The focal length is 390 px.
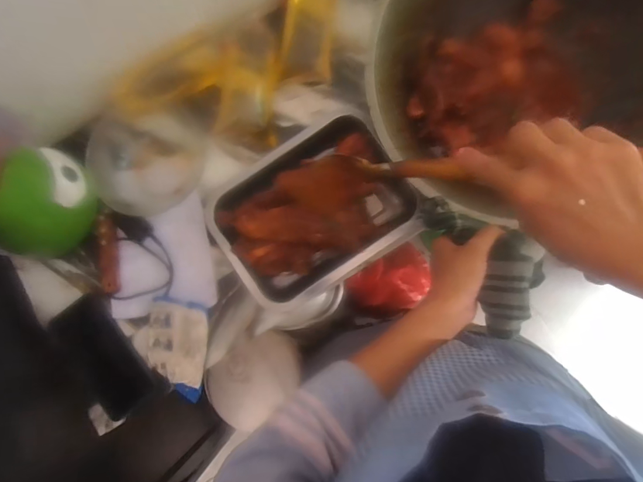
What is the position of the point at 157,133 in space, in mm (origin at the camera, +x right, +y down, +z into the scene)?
(-232, -149, 558)

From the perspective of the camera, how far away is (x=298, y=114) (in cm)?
57.4

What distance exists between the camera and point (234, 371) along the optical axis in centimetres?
97.2

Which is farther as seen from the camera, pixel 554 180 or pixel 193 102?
pixel 193 102

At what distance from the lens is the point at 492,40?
0.524 meters

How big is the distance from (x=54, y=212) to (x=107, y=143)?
5.18 inches

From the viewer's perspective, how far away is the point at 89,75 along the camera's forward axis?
491 millimetres

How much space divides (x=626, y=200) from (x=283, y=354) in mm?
885

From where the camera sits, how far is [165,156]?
585 mm

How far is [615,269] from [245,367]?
0.876m

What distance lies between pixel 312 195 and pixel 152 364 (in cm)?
30.7

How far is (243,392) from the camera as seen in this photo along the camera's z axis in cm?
97.9

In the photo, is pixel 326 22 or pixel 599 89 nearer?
pixel 599 89

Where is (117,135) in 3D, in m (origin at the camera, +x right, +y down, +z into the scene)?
(-0.288, -0.147, 0.556)

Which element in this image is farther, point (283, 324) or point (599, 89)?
point (283, 324)

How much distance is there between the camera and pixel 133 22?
0.484m

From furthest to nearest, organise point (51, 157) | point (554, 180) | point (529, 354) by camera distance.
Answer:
1. point (51, 157)
2. point (529, 354)
3. point (554, 180)

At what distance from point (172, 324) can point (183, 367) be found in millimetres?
59

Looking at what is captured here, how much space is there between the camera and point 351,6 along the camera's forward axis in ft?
1.917

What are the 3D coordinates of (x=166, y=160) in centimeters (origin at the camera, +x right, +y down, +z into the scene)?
(-23.0, -11.7, 58.4)

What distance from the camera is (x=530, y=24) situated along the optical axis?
0.515 meters

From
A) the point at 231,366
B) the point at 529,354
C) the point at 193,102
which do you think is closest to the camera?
the point at 529,354

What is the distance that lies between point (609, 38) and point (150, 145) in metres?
0.601
